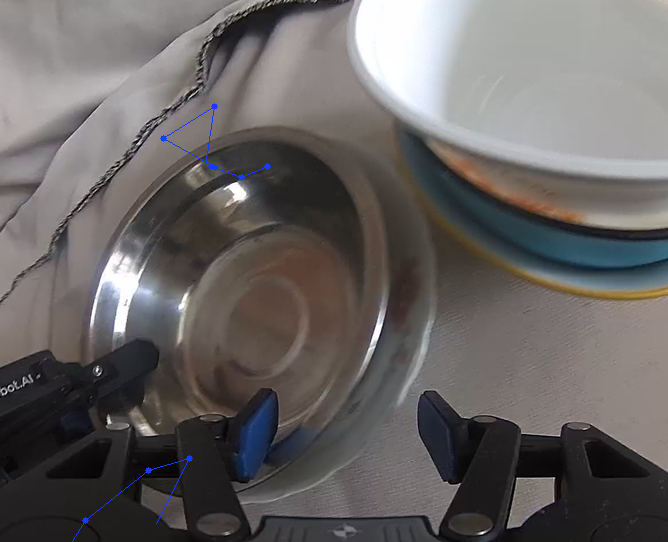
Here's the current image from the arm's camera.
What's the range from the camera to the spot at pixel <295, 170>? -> About 177 mm.
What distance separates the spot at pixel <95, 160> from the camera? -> About 409 mm.
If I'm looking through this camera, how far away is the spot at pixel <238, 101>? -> About 324 mm.
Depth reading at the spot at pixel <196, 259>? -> About 202 mm.
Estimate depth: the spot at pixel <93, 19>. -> About 353 mm.
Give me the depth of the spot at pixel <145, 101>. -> About 398 mm.
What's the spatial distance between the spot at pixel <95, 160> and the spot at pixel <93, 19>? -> About 165 mm.
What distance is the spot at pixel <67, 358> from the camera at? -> About 314 mm.
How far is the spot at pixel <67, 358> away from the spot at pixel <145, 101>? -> About 271 mm.
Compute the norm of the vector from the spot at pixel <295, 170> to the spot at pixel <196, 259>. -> About 68 mm.
